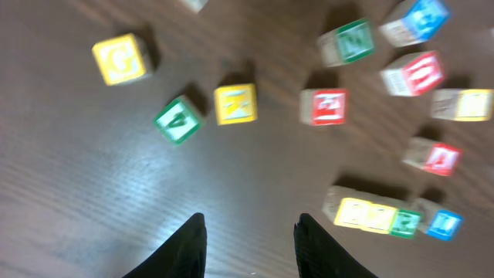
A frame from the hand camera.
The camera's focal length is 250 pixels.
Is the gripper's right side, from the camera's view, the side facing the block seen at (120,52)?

no

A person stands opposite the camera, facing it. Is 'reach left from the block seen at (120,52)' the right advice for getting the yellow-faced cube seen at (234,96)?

yes

